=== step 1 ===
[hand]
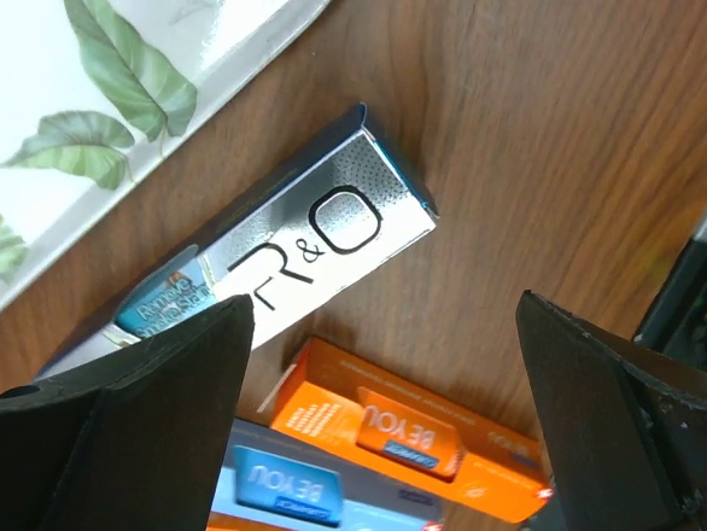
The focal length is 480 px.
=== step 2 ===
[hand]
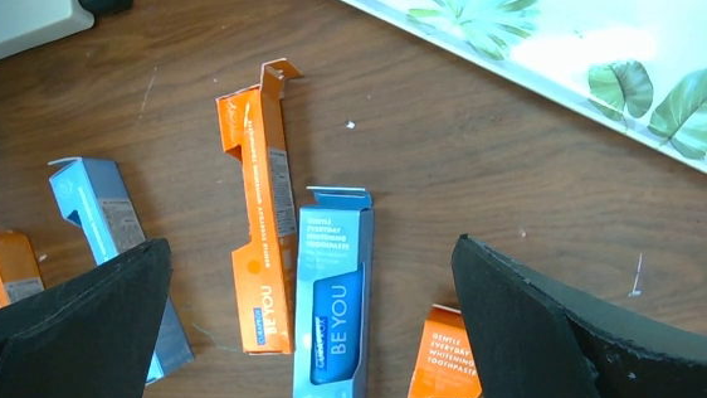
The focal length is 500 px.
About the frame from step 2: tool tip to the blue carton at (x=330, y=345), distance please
15.9 centimetres
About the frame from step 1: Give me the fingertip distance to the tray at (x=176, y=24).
13.0 centimetres
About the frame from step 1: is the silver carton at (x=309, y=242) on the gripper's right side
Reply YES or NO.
NO
